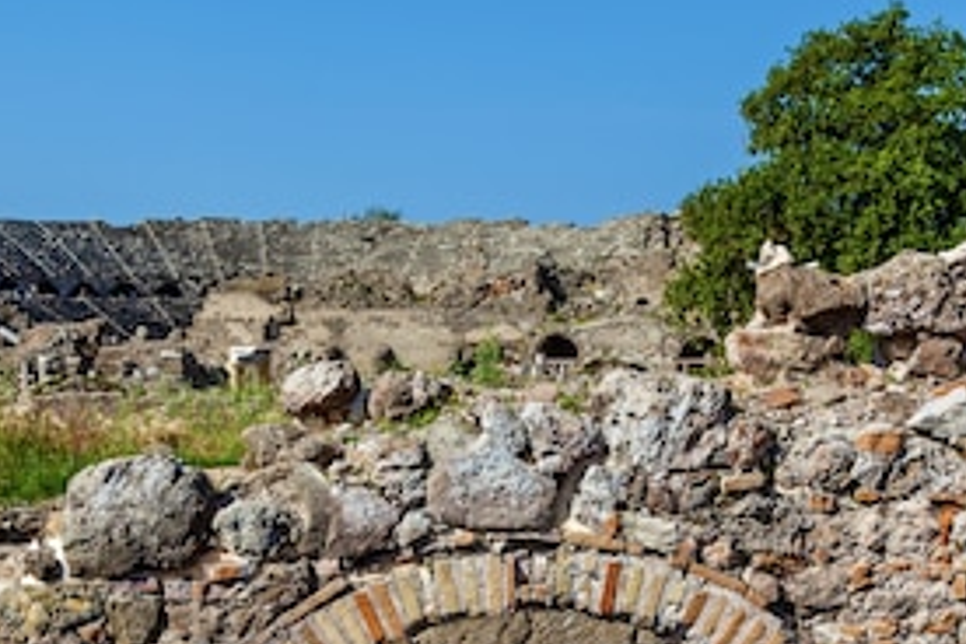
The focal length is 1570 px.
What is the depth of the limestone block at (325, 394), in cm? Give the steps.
Edge pixels: (278, 392), (363, 391)
True size ≈ 36.4 cm
Size in the image = √((363 - 278)² + (392 - 391)²) = 85 px
Distance = focal length · true size / size in the image = 1570 · 36.4 / 85 = 672.3 cm
